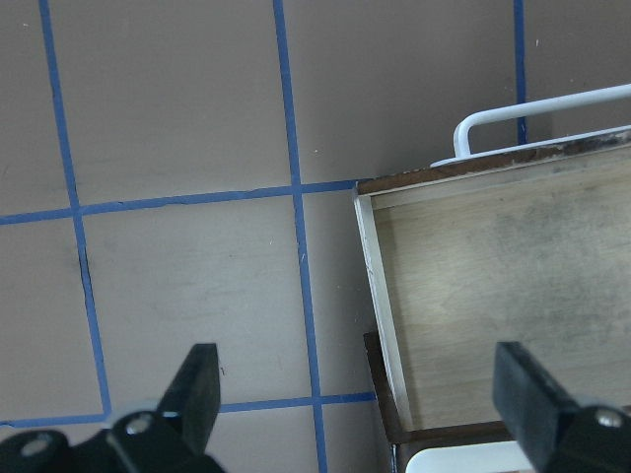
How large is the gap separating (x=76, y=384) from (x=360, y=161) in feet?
1.323

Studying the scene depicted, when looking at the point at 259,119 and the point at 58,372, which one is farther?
the point at 58,372

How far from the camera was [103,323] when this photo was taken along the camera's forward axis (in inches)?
20.04

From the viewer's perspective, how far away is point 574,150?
0.318 meters

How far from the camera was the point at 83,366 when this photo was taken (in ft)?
1.690

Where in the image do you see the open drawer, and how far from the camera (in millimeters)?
[493,297], 375 millimeters

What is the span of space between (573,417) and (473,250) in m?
0.283

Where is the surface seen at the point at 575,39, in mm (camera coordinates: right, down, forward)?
(256, -199, 467)

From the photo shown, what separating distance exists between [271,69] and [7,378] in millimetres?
453

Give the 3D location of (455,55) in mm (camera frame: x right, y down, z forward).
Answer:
(135, -184, 470)

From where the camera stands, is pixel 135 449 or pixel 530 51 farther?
pixel 530 51

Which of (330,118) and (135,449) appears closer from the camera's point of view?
(135,449)

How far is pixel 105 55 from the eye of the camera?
474 mm

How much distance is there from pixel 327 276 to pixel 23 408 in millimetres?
380

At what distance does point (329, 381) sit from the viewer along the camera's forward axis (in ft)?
1.686

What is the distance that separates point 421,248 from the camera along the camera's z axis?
14.83 inches

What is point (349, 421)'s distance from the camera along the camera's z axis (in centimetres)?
51.9

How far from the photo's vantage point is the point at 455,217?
14.79 inches
